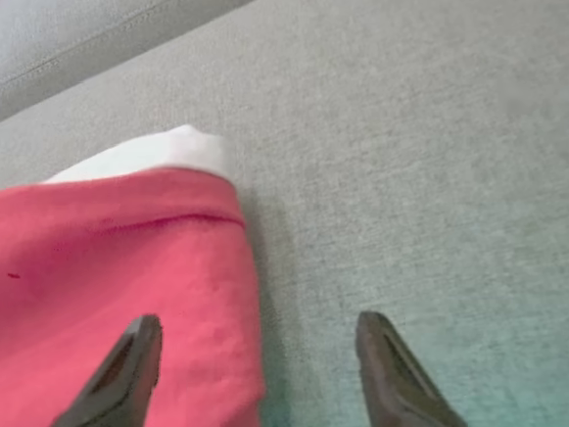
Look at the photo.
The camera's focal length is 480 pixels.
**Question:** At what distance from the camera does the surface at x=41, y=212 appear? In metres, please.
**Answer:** Approx. 0.136 metres.

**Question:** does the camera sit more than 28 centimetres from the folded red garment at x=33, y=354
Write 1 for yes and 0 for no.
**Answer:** 0

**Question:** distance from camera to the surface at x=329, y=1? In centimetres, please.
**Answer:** Approx. 25.9 centimetres.

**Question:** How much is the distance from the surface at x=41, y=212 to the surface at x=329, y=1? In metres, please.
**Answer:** Approx. 0.185 metres.

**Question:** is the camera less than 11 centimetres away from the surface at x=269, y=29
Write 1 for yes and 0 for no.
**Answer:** 0

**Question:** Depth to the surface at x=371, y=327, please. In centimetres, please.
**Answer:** Approx. 10.0 centimetres.

